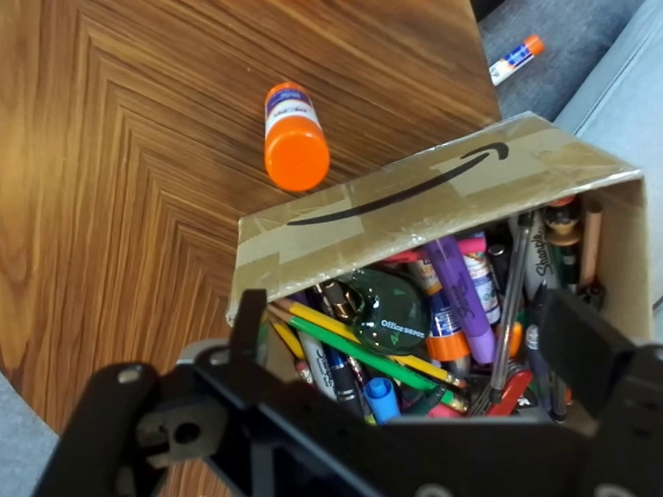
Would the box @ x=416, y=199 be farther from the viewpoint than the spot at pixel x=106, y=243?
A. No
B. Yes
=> A
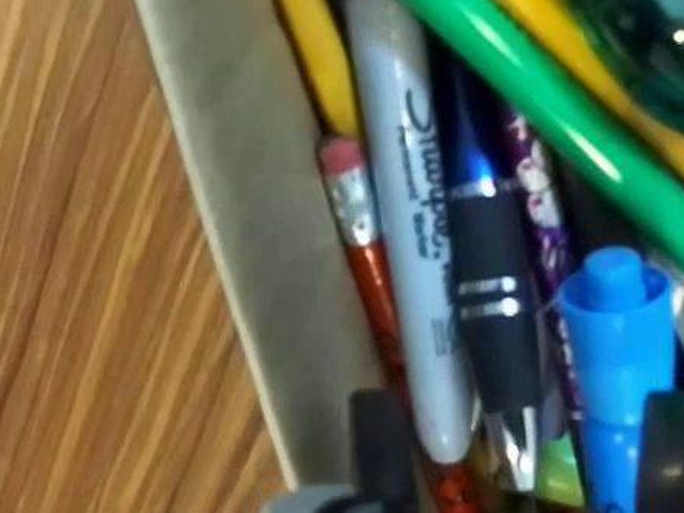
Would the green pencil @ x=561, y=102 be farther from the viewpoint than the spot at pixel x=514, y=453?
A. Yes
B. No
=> B
